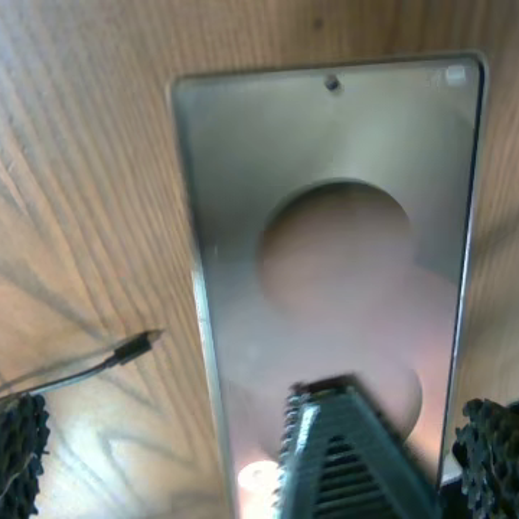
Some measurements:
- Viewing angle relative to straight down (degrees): 43°
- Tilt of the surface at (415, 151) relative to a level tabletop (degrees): 17°
